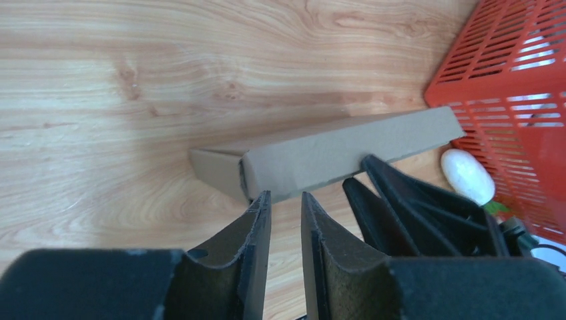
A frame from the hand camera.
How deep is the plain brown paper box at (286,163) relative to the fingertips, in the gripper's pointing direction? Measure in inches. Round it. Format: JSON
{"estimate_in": 1}
